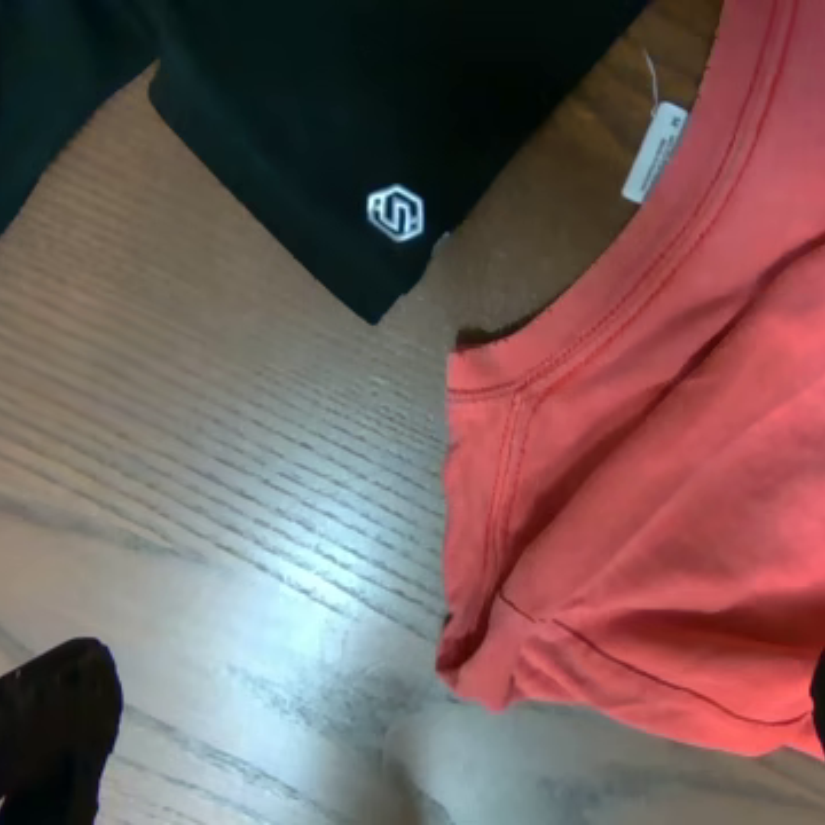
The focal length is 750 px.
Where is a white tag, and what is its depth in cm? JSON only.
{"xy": [670, 118], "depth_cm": 24.0}
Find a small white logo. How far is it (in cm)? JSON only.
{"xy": [395, 207], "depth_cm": 23.5}
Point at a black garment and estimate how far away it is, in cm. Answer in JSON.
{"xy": [338, 99], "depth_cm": 22.8}
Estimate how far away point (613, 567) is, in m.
0.247
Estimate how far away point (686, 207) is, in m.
0.243
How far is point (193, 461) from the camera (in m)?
0.258
